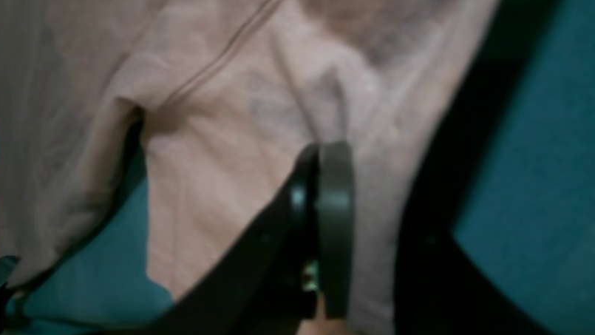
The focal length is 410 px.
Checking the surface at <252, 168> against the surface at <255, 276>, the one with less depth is the surface at <255, 276>.
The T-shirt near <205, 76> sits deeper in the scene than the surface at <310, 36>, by 42 millimetres.
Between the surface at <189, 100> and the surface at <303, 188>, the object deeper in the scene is the surface at <189, 100>.
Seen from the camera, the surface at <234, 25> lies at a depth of 153 millimetres.
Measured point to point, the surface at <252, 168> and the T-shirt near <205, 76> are 41 millimetres apart.
